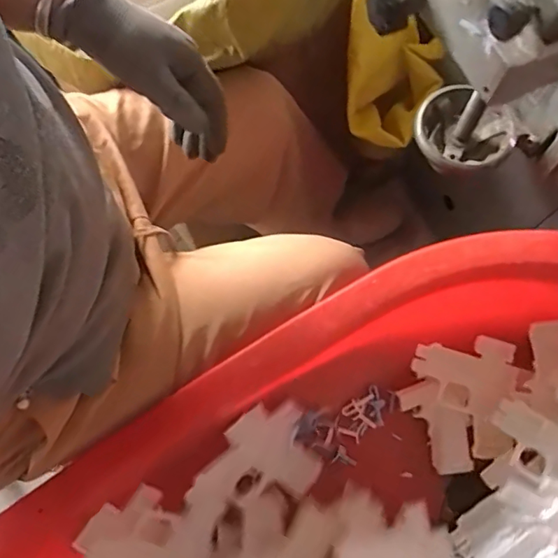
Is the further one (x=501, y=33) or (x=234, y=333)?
(x=234, y=333)

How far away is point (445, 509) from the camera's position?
55.8 cm

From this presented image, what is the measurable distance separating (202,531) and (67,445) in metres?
0.191

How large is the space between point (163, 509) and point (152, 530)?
0.021m

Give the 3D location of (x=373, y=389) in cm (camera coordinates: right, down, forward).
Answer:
(11.3, 13.2, 60.1)

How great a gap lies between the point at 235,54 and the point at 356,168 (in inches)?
24.44

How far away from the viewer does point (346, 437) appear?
0.593 m

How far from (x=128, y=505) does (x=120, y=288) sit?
21.8 cm

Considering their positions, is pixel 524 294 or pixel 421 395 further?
pixel 421 395

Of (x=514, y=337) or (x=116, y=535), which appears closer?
(x=116, y=535)

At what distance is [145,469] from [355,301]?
0.877 ft

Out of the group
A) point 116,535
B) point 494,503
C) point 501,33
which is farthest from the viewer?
point 494,503

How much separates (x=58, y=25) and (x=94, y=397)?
29.6cm

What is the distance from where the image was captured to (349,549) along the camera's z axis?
1.735 ft

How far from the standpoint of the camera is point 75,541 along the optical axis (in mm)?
470

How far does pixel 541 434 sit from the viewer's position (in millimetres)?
545

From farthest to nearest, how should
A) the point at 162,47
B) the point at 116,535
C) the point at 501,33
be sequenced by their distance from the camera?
the point at 116,535 > the point at 162,47 > the point at 501,33

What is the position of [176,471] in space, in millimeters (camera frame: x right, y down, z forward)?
(-104, 195, 512)

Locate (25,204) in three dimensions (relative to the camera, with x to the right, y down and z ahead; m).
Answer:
(-0.137, -0.040, 0.274)

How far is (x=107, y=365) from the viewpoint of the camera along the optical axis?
17.50 inches

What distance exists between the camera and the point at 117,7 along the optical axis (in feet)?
1.223

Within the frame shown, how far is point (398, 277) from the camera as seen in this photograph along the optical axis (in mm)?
475

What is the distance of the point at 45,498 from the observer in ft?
1.526
